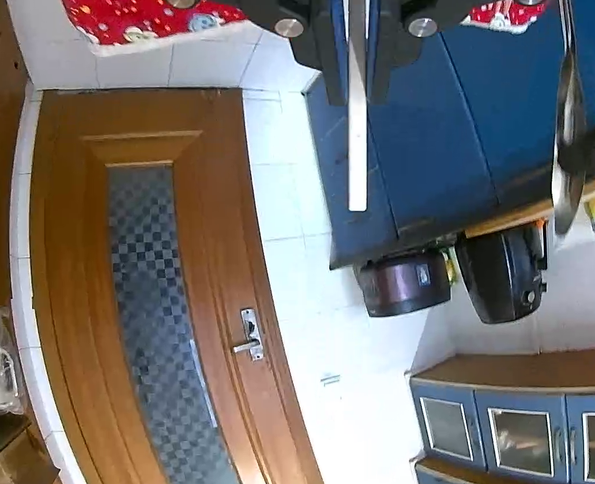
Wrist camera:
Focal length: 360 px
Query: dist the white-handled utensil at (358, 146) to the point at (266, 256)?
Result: Straight line: 46.8 inches.
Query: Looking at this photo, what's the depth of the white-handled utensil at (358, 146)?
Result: Estimated at 5.1 inches.
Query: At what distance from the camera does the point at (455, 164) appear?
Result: It's 30.5 inches away.
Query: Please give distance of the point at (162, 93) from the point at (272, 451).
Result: I get 54.8 inches.
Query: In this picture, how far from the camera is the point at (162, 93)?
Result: The point at (162, 93) sits about 48.7 inches away.
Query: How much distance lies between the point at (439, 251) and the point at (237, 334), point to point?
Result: Approximately 30.2 inches.
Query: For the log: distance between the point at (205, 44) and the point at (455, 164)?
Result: Looks like 36.3 inches.
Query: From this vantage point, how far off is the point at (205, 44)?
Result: Estimated at 42.0 inches.
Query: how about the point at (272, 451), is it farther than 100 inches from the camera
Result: no
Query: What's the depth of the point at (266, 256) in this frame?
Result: That's 51.4 inches.
